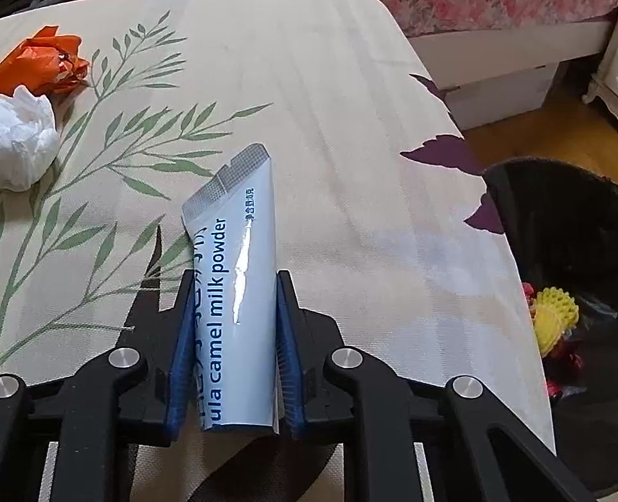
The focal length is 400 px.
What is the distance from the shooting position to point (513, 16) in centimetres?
78.1

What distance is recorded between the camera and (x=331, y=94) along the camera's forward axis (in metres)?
0.204

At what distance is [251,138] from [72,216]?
8.9cm

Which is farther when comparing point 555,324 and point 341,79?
point 555,324

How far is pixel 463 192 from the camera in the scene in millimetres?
177

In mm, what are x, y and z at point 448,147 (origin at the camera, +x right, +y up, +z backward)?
(74, 50, -192)

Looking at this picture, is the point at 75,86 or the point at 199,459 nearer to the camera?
the point at 199,459

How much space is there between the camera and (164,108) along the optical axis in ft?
0.606

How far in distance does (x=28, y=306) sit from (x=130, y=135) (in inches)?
3.81

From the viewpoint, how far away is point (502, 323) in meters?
0.144

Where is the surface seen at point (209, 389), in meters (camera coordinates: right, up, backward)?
(-0.023, -0.035, -0.092)

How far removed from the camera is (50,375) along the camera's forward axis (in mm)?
108

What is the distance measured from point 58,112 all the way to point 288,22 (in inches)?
6.65

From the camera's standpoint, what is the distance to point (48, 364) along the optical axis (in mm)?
110

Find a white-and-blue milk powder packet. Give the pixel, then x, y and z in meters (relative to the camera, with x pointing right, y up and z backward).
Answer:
(237, 285), at (-0.019, -0.010, -0.105)

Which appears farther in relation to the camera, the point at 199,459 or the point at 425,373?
the point at 425,373

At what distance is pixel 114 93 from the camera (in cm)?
18.9

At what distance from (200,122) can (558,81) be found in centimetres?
180.6
